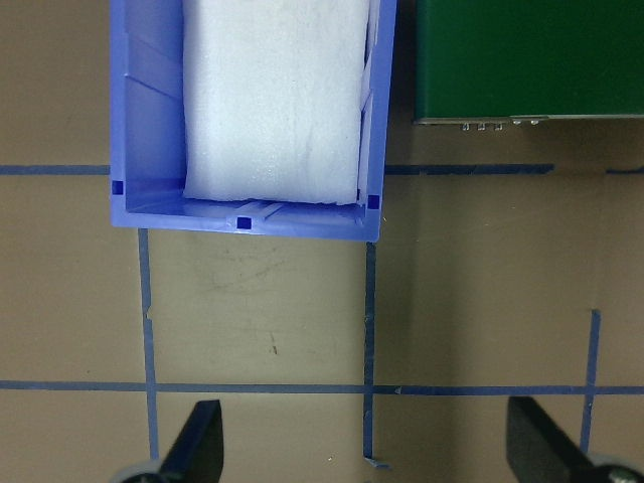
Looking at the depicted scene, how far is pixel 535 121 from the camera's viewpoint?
0.405 m

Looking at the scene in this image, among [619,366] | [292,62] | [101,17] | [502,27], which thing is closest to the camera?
[502,27]

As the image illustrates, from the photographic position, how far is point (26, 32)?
462 mm

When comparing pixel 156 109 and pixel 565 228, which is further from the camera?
pixel 565 228

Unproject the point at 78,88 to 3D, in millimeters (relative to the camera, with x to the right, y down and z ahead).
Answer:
(-248, -157, 469)

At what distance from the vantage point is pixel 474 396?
20.09 inches

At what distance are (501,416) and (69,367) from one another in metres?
0.479

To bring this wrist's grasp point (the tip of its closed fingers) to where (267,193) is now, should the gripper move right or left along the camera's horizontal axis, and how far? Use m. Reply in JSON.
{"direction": "left", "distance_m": 0.068}

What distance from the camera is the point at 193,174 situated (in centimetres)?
44.4

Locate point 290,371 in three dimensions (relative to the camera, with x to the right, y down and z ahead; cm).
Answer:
(-3.8, 14.0, 51.0)

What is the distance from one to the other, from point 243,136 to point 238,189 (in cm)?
5.0

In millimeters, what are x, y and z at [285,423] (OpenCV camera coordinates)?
(-44, 200, 518)

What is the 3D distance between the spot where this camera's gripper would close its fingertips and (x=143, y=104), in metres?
0.305

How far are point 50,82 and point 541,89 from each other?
18.36 inches

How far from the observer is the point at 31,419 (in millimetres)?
524

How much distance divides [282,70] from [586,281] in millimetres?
376

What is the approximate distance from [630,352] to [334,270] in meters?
0.331

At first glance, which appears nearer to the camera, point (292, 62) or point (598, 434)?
point (292, 62)

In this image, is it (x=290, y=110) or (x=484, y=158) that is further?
(x=484, y=158)

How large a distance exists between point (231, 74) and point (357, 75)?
0.381 feet

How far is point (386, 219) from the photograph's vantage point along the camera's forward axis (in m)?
0.483

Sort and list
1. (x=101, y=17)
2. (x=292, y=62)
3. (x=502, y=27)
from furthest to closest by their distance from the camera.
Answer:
(x=101, y=17) → (x=292, y=62) → (x=502, y=27)

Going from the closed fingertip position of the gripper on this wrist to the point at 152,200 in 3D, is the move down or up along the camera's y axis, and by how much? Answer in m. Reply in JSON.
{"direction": "up", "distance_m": 0.093}

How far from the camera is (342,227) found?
34.6 centimetres

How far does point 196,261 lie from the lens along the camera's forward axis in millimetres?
493

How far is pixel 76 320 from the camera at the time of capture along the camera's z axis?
506 mm

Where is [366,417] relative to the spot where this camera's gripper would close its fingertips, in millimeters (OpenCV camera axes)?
(34, 135, 355)
